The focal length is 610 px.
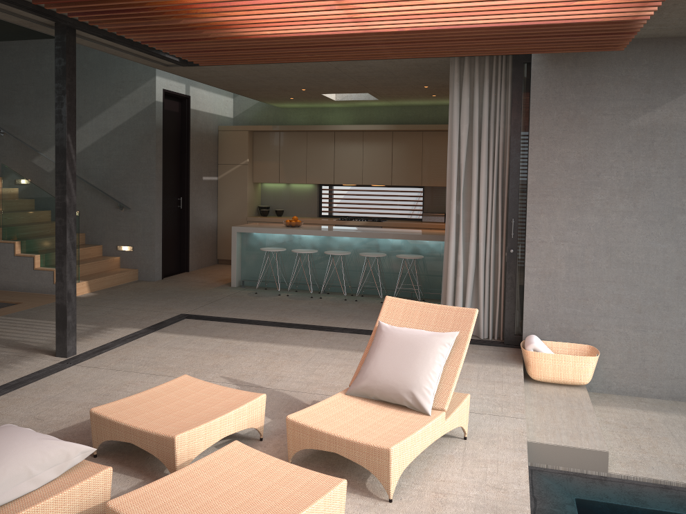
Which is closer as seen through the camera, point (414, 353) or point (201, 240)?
point (414, 353)

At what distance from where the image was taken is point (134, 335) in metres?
6.32

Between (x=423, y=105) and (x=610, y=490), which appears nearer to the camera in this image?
(x=610, y=490)

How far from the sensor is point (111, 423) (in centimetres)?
354

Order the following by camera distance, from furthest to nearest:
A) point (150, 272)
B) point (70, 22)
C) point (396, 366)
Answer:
point (150, 272) > point (70, 22) > point (396, 366)

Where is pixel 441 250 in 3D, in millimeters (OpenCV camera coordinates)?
(1346, -89, 8408)

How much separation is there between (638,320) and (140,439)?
445 centimetres

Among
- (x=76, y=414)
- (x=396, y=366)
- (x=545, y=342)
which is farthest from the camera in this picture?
(x=545, y=342)

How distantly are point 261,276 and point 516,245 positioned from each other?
12.8ft

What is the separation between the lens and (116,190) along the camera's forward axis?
9.49 m

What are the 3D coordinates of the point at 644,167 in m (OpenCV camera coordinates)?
(2.73, -0.81, 5.50)

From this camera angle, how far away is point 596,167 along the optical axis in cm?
561

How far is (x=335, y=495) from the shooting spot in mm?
2797

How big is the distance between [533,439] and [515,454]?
675 millimetres

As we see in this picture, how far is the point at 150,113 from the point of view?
30.1 feet

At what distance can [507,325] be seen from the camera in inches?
244

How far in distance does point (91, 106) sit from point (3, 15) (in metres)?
4.64

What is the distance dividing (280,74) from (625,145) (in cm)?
418

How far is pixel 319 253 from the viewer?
889cm

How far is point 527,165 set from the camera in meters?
5.98

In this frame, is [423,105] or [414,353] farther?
[423,105]

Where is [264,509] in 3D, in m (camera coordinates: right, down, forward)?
(-0.33, 1.05, 2.65)

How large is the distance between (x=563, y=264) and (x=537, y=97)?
160 centimetres
